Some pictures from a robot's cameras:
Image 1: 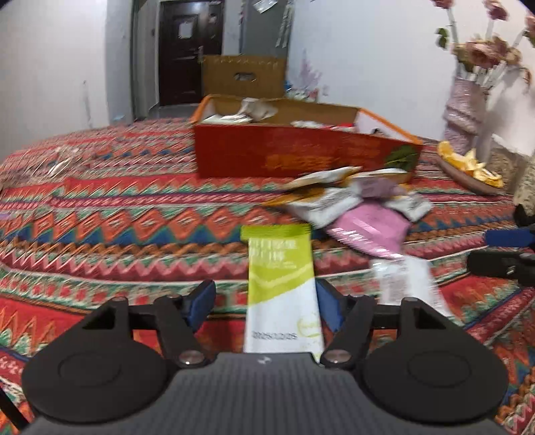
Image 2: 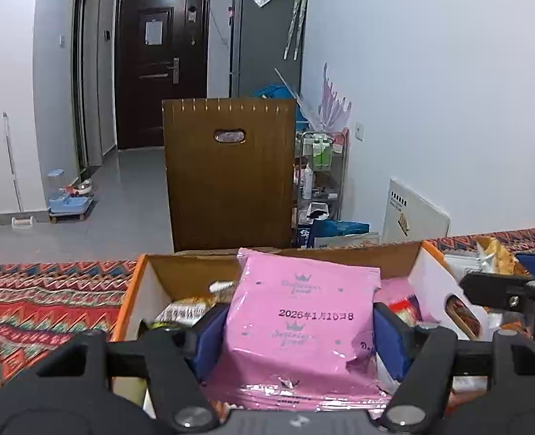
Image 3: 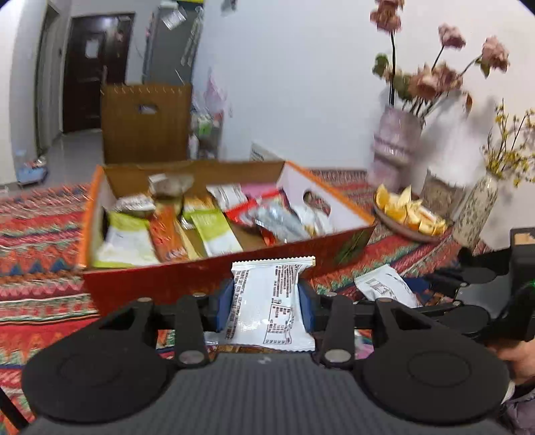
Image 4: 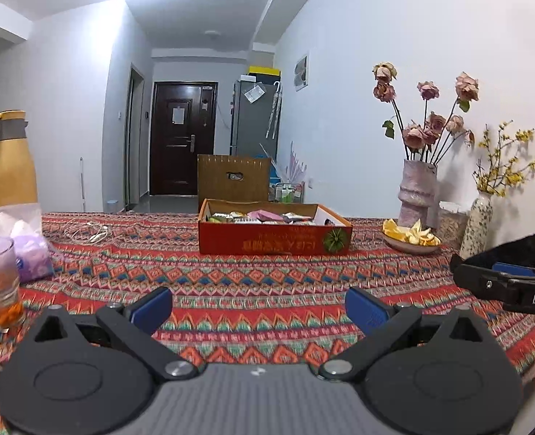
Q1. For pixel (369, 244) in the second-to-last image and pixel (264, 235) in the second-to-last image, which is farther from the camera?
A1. pixel (369, 244) in the second-to-last image

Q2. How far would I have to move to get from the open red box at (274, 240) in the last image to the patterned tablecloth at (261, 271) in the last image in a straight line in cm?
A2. 8.3 centimeters

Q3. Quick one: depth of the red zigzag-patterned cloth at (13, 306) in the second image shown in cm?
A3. 36.2 centimeters

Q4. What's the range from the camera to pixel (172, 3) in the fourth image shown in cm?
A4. 234.5 centimeters

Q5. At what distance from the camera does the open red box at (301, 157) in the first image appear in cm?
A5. 29.5 centimeters

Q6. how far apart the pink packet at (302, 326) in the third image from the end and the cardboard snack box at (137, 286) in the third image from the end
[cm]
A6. 22.7 centimeters

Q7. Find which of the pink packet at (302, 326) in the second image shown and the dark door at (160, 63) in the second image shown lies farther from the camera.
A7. the dark door

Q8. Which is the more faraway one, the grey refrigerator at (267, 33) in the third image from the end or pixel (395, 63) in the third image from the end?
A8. the grey refrigerator at (267, 33) in the third image from the end

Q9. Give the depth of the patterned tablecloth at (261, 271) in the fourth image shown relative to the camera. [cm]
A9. 48.1 centimeters

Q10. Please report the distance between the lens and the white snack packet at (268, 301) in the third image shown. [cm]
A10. 13.1 centimeters

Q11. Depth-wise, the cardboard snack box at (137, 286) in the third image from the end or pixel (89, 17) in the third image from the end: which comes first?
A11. the cardboard snack box at (137, 286) in the third image from the end

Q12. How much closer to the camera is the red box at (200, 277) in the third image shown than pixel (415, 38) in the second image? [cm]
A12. 95.3 centimeters

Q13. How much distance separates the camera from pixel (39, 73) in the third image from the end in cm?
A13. 205.2 centimeters

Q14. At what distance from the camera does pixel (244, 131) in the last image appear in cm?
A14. 310.0 centimeters

